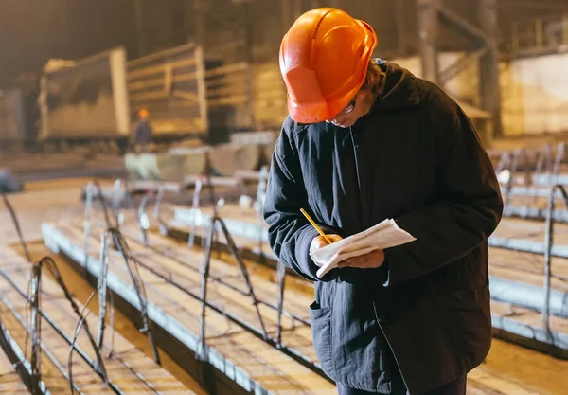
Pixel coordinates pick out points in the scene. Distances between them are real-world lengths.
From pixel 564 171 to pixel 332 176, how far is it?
7.39m

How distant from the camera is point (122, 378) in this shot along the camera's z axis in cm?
316

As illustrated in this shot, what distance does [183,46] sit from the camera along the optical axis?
16062mm

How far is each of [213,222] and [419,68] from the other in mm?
9853

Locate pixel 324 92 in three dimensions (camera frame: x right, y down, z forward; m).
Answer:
(0.09, -0.24, 1.41)

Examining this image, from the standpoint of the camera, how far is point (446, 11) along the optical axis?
1146 cm

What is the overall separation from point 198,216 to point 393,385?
5.55m

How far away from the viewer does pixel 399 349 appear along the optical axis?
1442 mm

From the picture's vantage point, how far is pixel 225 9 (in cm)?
1988

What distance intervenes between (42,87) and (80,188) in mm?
10854

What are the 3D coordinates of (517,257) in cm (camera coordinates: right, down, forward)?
(166, 43, 448)

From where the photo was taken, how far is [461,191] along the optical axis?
4.58 ft

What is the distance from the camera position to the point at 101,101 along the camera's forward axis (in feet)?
61.3

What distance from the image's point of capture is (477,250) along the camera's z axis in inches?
59.1

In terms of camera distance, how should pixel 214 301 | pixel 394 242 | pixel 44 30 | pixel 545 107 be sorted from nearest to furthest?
pixel 394 242, pixel 214 301, pixel 545 107, pixel 44 30

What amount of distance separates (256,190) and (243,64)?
25.0 feet

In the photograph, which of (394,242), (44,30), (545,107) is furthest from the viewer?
(44,30)

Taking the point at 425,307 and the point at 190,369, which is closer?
the point at 425,307

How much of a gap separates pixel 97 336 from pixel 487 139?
9.53 metres

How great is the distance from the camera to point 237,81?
1745 centimetres

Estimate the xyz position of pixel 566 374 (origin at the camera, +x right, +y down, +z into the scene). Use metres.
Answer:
(1.43, 0.89, 3.17)

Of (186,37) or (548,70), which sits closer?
(548,70)

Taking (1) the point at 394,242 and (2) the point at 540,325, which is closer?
(1) the point at 394,242
